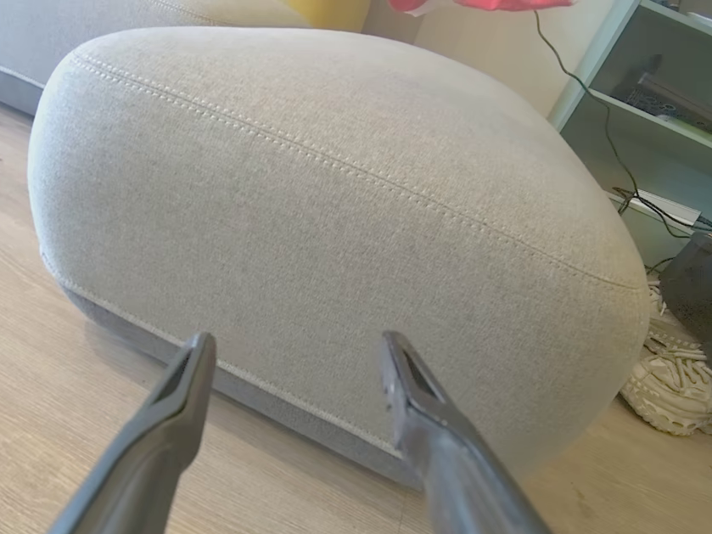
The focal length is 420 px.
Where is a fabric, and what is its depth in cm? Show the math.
Pixel: (307, 192)
Opposite edges: (57, 70), (631, 366)
Size in the image = sqrt((631 - 57)**2 + (366 - 70)**2) = 646 px
Physical size ~ 51.8 cm
Distance = focal length * physical size / size in the image = 420 * 51.8 / 646 = 33.7 cm
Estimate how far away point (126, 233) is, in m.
0.369
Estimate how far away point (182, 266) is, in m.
0.368
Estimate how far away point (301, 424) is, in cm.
43.9
